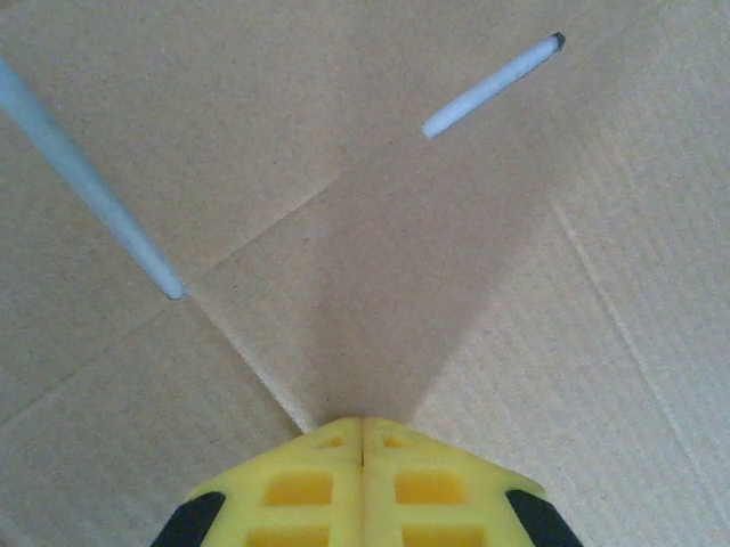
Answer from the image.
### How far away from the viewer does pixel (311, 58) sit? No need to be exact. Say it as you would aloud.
eight centimetres

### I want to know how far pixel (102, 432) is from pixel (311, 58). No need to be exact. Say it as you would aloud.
eight centimetres

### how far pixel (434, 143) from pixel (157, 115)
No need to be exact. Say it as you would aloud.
five centimetres

